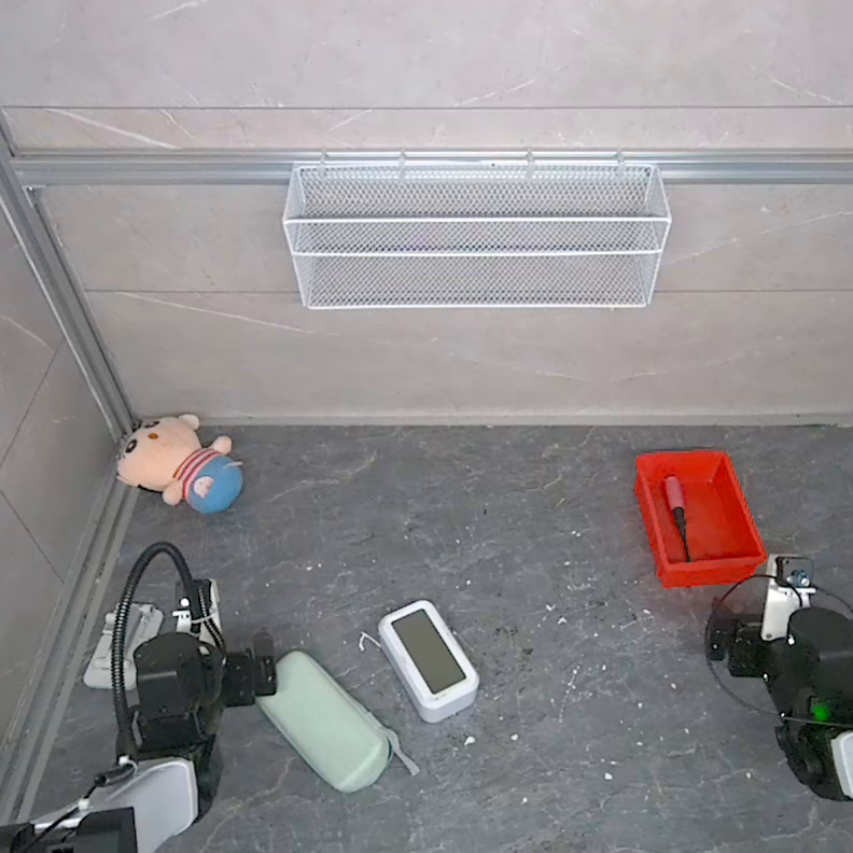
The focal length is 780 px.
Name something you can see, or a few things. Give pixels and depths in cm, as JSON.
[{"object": "pink plush pig toy", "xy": [170, 457], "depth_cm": 109.0}, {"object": "white wire mesh basket", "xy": [405, 242], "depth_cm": 103.2}]
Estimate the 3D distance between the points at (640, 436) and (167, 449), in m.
0.700
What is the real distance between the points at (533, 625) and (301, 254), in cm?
53.4
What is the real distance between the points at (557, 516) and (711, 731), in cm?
35.7
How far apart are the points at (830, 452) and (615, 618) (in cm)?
47.1
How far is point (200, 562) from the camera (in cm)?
106.9
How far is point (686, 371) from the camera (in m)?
1.198
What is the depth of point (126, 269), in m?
1.062
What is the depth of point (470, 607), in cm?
102.7
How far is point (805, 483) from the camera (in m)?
1.167
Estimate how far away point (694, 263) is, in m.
1.060
